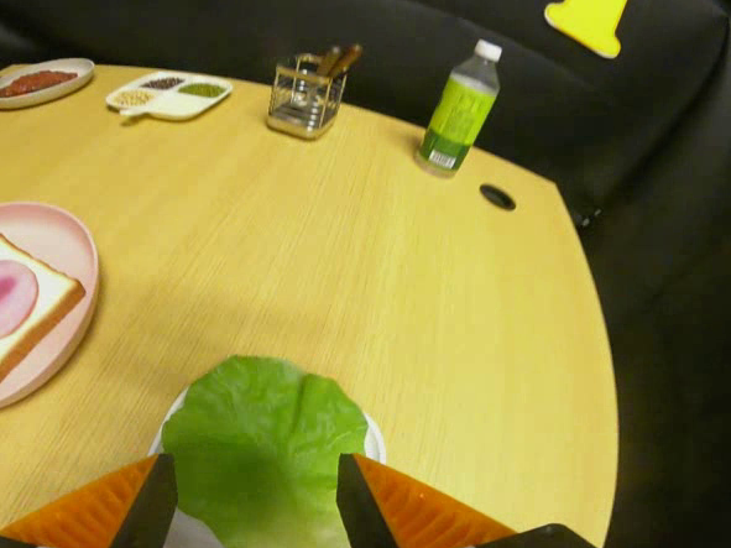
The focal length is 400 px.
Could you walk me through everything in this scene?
A light wooden table with a curved edge stands against a dark backdrop, with a gripper's two orange and black fingers reaching in from the bottom around a green lettuce leaf on a white dish. To the left is a pink plate with a slice of bread topped with a round pink slice. Toward the back are a dish of reddish food, a divided white dish, a small wire basket and a bottle with a green label.
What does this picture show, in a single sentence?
A gripper with orange fingers is positioned over a lettuce leaf on a wooden table set with food, dishes and a bottle.
How far into the scene is the green lettuce leaf at (257,458), counting from the camera (centimeters)?
Approximately 18.2 cm
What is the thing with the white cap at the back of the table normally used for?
Holding a drink
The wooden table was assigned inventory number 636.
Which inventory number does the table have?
636
More than 6.6 cm between the camera and the small white tray at (205,547)? Answer yes or no.
Yes
